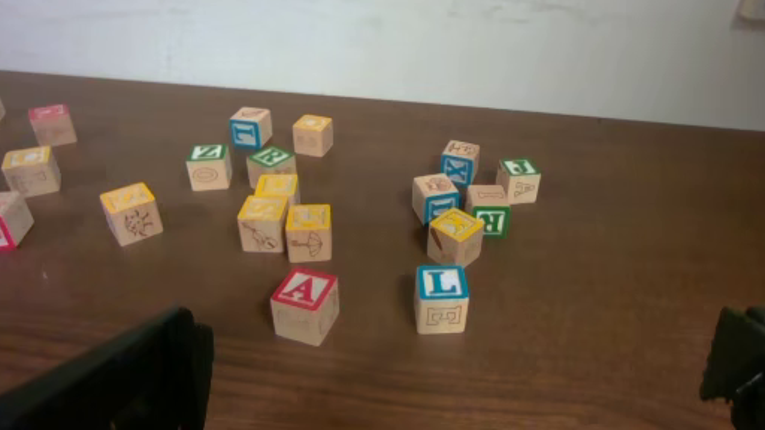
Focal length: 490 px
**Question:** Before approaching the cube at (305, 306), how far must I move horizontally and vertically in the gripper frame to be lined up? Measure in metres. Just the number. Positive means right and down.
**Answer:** (-0.076, 0.121)

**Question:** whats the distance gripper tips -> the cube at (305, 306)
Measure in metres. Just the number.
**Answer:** 0.204

